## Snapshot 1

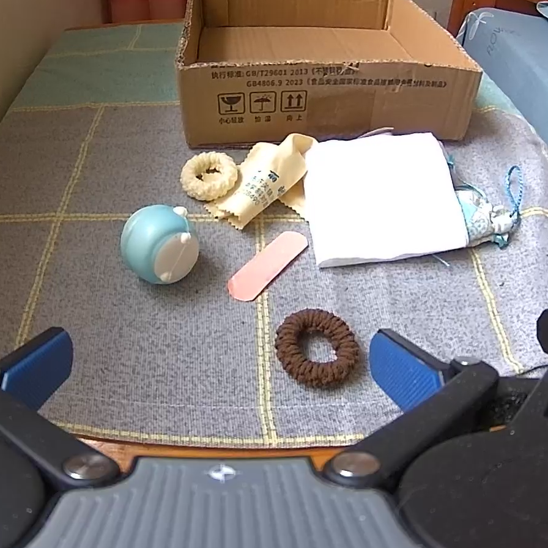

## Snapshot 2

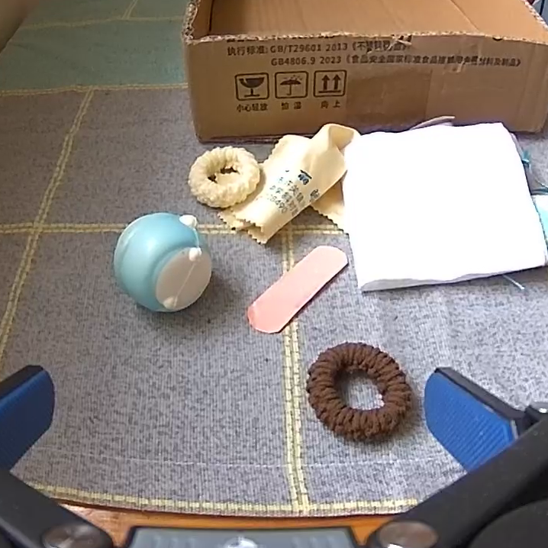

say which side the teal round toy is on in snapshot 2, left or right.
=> Left.
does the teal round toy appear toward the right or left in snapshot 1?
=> Left.
